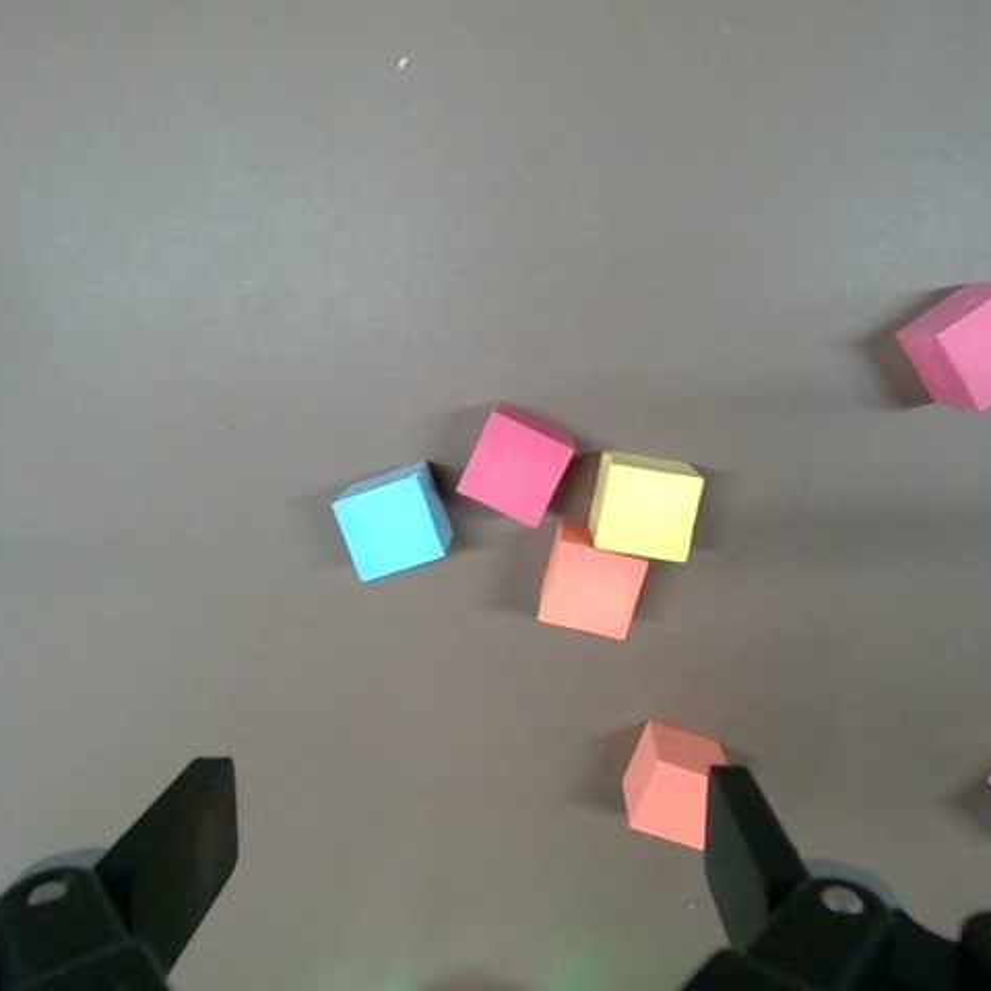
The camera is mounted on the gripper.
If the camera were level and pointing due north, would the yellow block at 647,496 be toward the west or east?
east

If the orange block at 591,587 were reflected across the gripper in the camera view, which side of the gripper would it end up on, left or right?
left

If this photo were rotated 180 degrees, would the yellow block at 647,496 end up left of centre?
yes

